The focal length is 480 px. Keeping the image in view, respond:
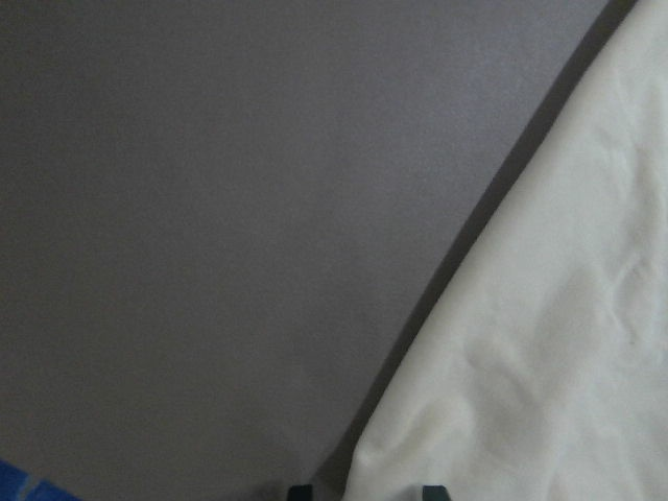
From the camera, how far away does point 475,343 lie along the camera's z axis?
0.182 m

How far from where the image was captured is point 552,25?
187 millimetres

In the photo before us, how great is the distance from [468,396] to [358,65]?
0.123 meters

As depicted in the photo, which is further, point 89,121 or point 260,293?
point 260,293

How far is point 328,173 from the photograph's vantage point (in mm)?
158

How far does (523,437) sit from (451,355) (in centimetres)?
4.5

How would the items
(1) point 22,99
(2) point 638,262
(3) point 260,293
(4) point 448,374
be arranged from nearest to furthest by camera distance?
(1) point 22,99 < (3) point 260,293 < (4) point 448,374 < (2) point 638,262

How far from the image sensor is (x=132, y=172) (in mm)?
136

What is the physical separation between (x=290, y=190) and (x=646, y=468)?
197 millimetres

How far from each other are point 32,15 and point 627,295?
22.7 cm

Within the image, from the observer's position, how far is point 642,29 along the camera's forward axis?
20.2 centimetres

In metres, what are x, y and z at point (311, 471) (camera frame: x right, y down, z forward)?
(-0.008, 0.073, 0.162)

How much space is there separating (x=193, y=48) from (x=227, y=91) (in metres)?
0.015

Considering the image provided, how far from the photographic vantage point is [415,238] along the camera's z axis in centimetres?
17.2

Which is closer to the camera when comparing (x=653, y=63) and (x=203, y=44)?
(x=203, y=44)

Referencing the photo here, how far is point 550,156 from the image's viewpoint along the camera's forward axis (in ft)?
0.625

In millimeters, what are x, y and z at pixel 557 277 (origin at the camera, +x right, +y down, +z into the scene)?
(90, 10, 195)

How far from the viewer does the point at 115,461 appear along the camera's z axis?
13.9 centimetres

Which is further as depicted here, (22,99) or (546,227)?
(546,227)

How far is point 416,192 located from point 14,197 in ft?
0.398

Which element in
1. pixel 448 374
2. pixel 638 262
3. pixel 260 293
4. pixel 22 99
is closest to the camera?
pixel 22 99

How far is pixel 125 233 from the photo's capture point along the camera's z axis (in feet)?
0.446

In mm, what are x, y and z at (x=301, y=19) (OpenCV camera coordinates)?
(-10, -72, 150)
